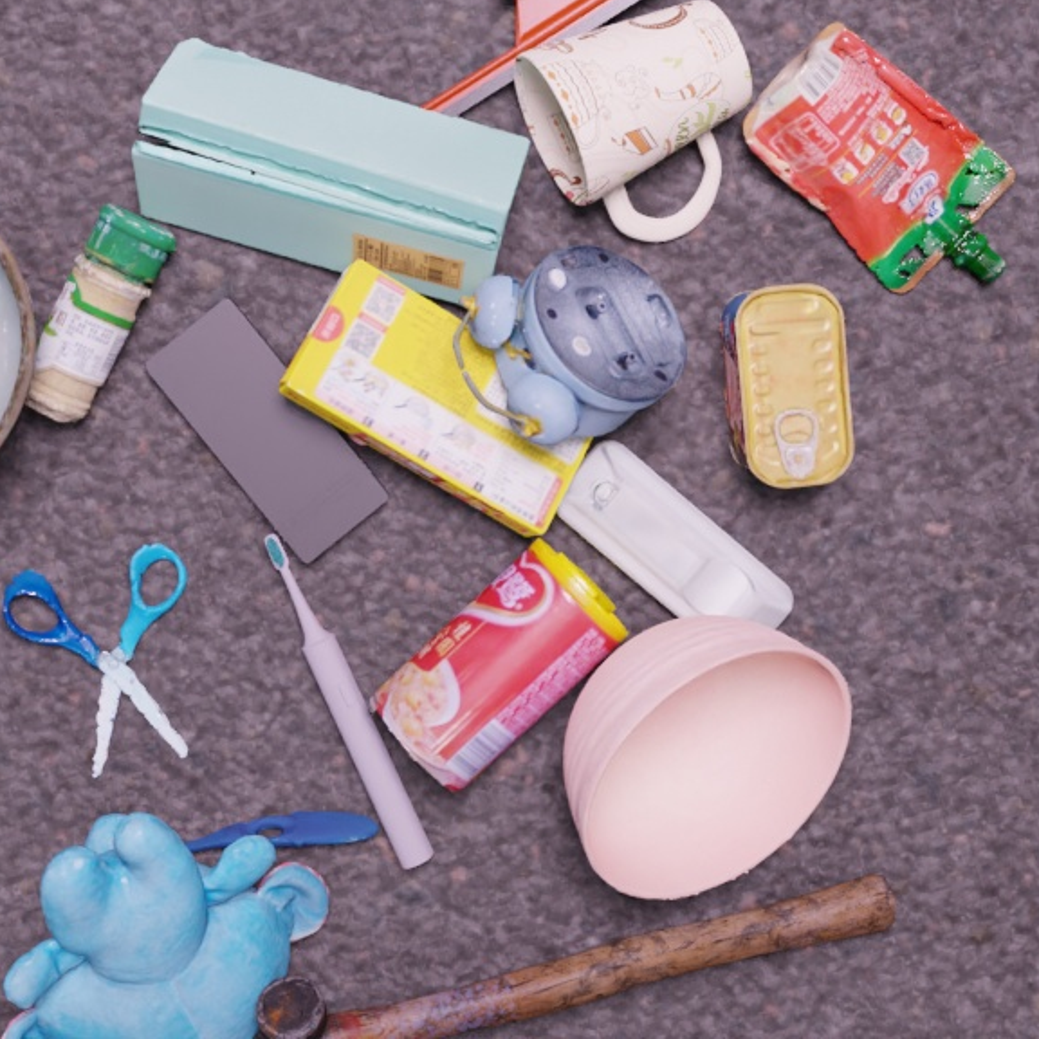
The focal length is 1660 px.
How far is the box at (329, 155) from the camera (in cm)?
83.2
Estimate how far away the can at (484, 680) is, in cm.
83.7
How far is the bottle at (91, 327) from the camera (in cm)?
83.7
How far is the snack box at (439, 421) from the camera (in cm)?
83.1
